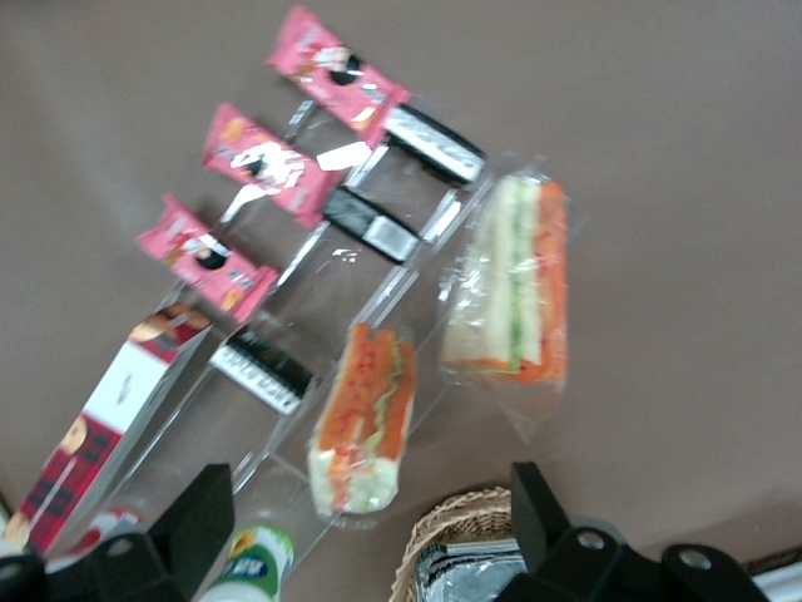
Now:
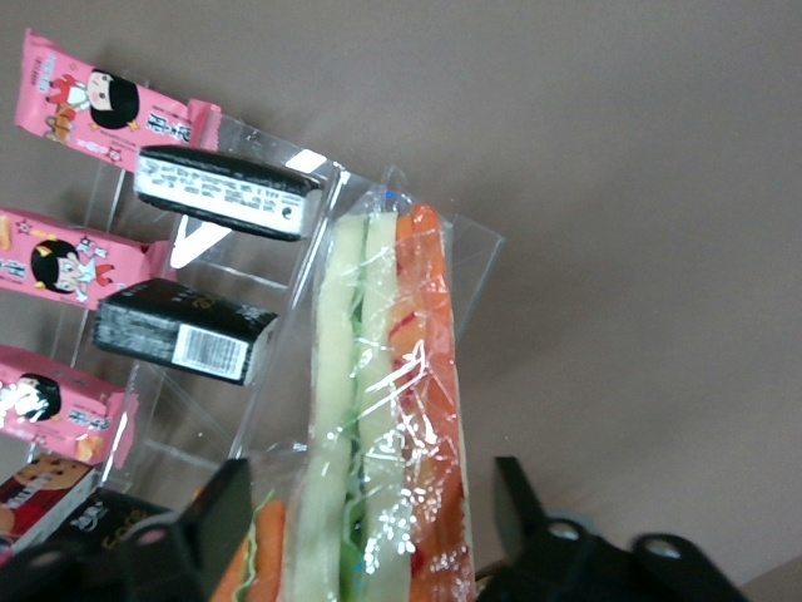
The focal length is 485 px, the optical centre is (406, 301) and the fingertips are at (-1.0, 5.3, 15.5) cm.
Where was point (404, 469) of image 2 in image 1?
[538, 303]
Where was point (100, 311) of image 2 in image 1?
[333, 193]
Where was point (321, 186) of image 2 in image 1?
[487, 157]
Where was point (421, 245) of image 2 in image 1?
[554, 202]
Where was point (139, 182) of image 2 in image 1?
[389, 123]
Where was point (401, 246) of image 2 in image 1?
[543, 199]
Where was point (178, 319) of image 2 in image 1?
[377, 211]
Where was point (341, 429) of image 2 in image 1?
[509, 273]
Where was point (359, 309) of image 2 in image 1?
[517, 223]
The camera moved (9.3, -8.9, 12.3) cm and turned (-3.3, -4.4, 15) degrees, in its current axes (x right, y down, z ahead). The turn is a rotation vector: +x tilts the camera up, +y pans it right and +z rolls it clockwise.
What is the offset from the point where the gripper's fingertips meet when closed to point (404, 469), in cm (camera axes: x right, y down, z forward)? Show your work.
In image 1: (538, 303)
Lens distortion: small
Without the rotation = (538, 303) rotated by (3.3, 4.4, -15) degrees = (571, 235)
Disparity in y = 235 − 469 = -234 px
Pixels from centre = 235 − 301 = -66 px
Depth = (focal length × move down − pixels from centre × move ahead) ÷ disparity = (485 × (-8.9) − (-66) × 12.3) ÷ (-234) = (-4316.5 − (-811.8)) ÷ (-234) = -3504.7 ÷ (-234) = 15.0 cm
Right of the camera = (x − centre x) × depth ÷ focal length = (404 − 406) × 15.0 ÷ 485 = -0.1 cm
Down from the camera = (y − centre y) × depth ÷ focal length = (469 − 301) × 15.0 ÷ 485 = 5.2 cm
From the fingertips = (right, down, depth) − fingertips = (-0.1, 5.2, 15.0) − (-1.0, 5.3, 15.5) = (0.9, -0.1, -0.5) cm
Would closing now pinch that exact spot? yes
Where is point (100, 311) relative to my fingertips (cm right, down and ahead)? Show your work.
In image 1: (333, 193)
Lens distortion: small
Without the rotation = (333, 193) rotated by (3.3, 4.4, -15) degrees = (341, 183)
Disparity in x = 341 − 100 = 241 px
Pixels from centre = 341 − 406 = -65 px
Depth = (focal length × move right − pixels from centre × move ahead) ÷ disparity = (485 × 9.3 − (-65) × 12.3) ÷ 241 = (4510.5 − (-799.5)) ÷ 241 = 5310 ÷ 241 = 22.0 cm
Right of the camera = (x − centre x) × depth ÷ focal length = (100 − 406) × 22.0 ÷ 485 = -13.9 cm
Down from the camera = (y − centre y) × depth ÷ focal length = (311 − 301) × 22.0 ÷ 485 = 0.5 cm
From the fingertips = (right, down, depth) − fingertips = (-13.9, 0.5, 22.0) − (-1.0, 5.3, 15.5) = (-12.9, -4.8, 6.5) cm
Would closing now pinch that exact spot? no
